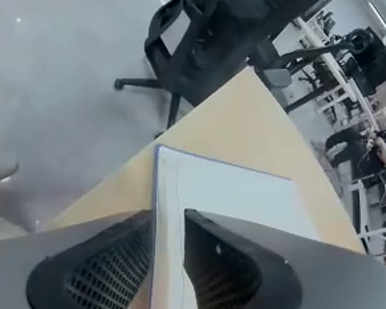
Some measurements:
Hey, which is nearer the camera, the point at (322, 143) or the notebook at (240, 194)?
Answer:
the notebook at (240, 194)
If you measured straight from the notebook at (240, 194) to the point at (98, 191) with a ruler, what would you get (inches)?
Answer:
5.4 in
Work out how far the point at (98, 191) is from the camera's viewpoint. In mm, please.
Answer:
128 mm
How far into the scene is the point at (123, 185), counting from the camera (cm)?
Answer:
14.0 cm
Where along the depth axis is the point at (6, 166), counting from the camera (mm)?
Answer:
607 mm
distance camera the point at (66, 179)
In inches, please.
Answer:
30.0 in
